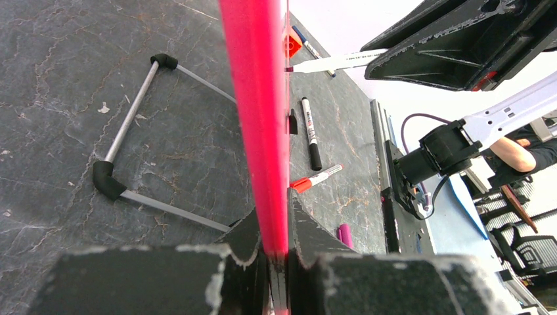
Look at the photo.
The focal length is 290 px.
**Question:** Does reaching the marker pen at (306, 183) with the camera take a longer move than reaching the white marker at (356, 59)?
**Answer:** yes

**Question:** To bring the camera into contact with one of the marker pen at (306, 183) or the white marker at (356, 59), which needs less travel?
**Answer:** the white marker

